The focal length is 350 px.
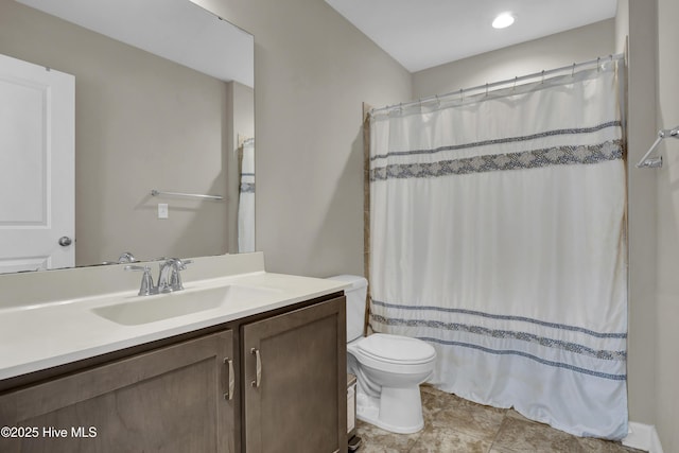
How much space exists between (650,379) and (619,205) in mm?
863

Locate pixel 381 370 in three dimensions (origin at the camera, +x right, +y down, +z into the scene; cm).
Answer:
(22, 76, 183)

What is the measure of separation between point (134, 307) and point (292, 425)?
2.19ft

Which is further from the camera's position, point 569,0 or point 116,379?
point 569,0

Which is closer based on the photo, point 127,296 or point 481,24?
point 127,296

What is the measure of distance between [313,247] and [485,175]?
1154mm

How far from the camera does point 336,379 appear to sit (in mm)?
1387

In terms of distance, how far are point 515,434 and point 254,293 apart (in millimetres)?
1575

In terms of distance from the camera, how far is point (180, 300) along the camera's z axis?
130 cm

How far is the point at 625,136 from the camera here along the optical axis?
176 centimetres

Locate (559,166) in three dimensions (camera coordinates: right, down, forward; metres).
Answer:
(1.21, -0.33, 1.92)

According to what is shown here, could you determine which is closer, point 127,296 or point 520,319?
point 127,296

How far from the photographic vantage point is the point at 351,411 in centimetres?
176

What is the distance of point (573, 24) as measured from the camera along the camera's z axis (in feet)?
8.39

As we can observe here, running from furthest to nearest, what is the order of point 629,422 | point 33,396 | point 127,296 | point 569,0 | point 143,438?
point 569,0
point 629,422
point 127,296
point 143,438
point 33,396

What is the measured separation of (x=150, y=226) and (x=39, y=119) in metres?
0.48

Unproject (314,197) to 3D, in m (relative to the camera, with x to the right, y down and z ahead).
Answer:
(-0.16, -0.18, 2.17)

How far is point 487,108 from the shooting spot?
214 centimetres

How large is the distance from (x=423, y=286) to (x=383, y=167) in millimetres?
903

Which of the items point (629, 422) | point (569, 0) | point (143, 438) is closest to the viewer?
point (143, 438)

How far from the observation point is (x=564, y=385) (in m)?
1.93

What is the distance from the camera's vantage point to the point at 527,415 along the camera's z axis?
6.57 feet

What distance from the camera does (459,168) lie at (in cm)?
224
